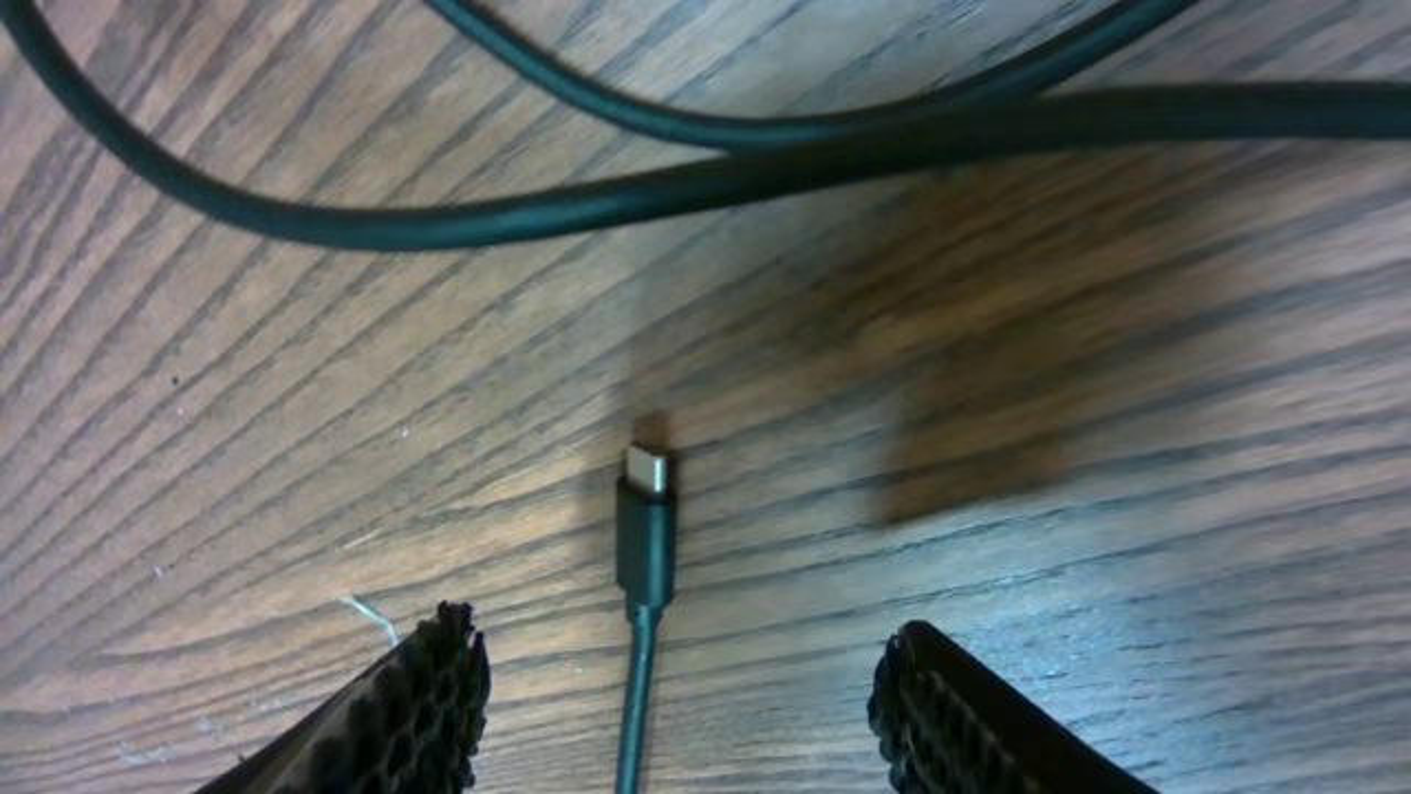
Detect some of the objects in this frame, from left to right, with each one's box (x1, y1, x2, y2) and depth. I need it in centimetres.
- black USB cable: [0, 0, 1411, 251], 8.9 cm
- black USB cable: [615, 443, 675, 794], 12.4 cm

